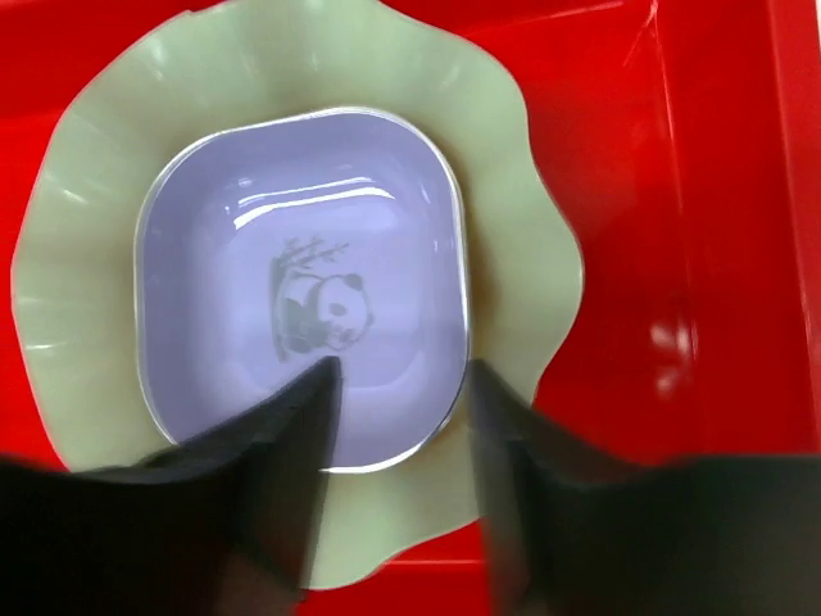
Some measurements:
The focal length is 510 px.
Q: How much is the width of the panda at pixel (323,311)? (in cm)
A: About 4.2 cm
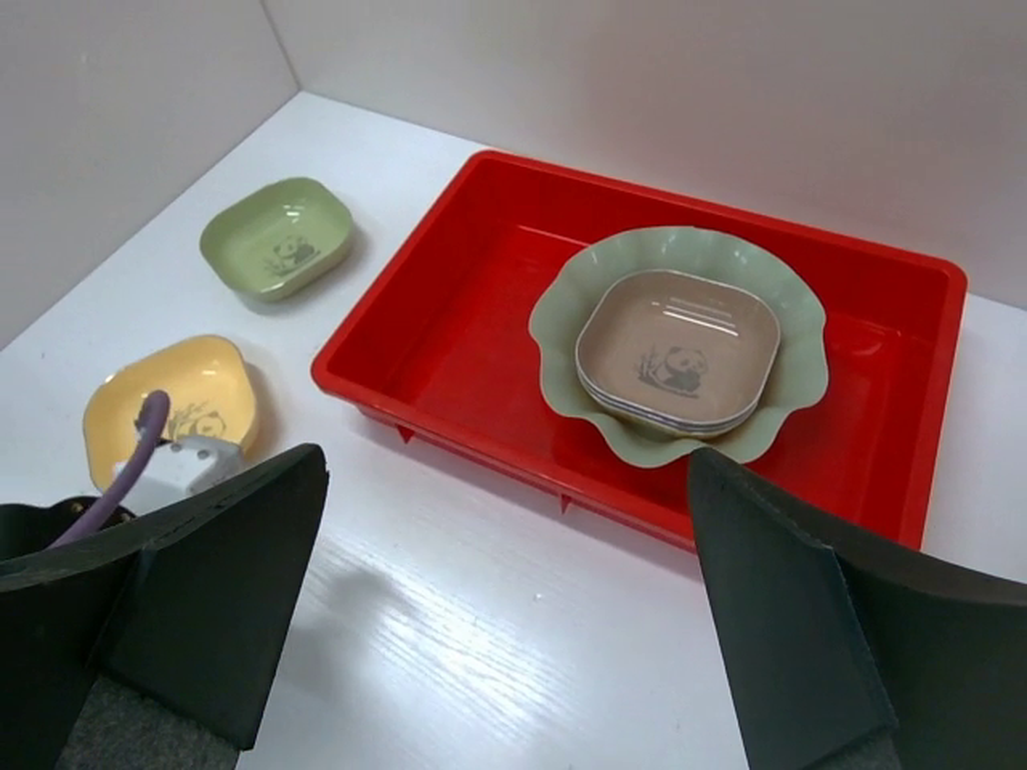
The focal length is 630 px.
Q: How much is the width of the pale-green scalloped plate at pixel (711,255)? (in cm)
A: About 20.9 cm
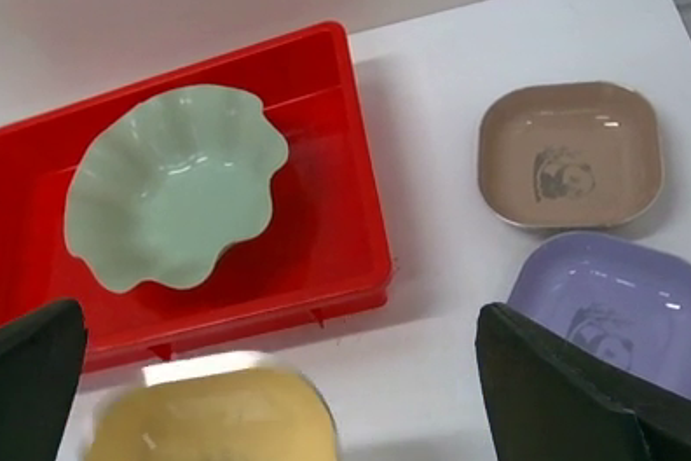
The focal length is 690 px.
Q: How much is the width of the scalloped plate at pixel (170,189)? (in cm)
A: About 21.1 cm
